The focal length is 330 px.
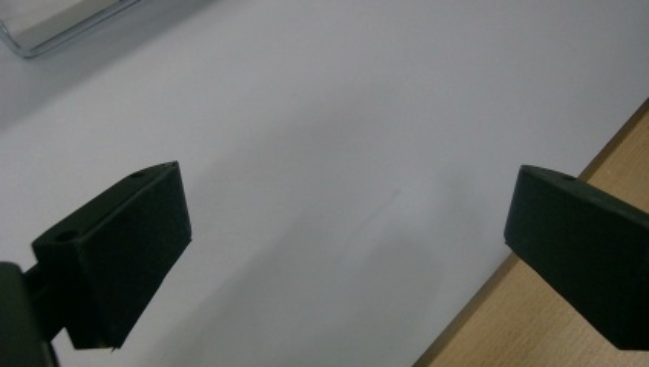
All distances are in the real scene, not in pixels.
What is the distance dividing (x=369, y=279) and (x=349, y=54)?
11.5 centimetres

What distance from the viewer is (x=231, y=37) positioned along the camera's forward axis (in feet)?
0.615

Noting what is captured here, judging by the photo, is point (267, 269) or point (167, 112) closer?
point (267, 269)

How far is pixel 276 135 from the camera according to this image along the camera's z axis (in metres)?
0.154

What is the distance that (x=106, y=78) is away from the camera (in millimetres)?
181

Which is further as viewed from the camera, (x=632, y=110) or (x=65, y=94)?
(x=65, y=94)

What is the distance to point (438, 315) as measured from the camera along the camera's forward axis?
0.113m

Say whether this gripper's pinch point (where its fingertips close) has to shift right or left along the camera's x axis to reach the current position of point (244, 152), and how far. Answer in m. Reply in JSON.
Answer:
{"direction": "left", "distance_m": 0.046}

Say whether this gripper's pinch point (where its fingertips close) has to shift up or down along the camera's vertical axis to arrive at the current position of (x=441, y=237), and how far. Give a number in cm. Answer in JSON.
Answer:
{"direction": "down", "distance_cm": 1.9}

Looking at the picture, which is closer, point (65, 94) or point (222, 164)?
point (222, 164)

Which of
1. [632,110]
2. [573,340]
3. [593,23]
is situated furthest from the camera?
[593,23]

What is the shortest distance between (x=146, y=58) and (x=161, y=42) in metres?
0.014

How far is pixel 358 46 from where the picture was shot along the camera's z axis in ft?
0.576

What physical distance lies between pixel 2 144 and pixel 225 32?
0.415ft

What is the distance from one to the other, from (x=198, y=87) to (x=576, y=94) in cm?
18.2

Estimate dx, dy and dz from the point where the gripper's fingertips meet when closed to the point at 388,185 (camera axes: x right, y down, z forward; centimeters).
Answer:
(1.6, -0.1, 2.6)

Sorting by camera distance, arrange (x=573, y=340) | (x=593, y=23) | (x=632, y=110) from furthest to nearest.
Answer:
1. (x=593, y=23)
2. (x=632, y=110)
3. (x=573, y=340)

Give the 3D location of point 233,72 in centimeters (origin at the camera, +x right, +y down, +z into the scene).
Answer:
(-4.8, -5.9, 17.4)

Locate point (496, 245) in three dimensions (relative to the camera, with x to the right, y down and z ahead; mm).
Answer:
(64, 23, 123)

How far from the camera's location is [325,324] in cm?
11.5

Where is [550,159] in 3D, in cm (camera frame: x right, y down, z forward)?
(9.4, -1.0, 13.7)

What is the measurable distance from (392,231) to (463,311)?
1.43 inches

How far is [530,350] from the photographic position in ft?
0.375

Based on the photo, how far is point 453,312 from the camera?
4.47 inches

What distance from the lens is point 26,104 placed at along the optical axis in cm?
17.7

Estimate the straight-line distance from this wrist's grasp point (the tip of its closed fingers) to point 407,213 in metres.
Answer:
0.032

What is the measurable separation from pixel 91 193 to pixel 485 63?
0.196m
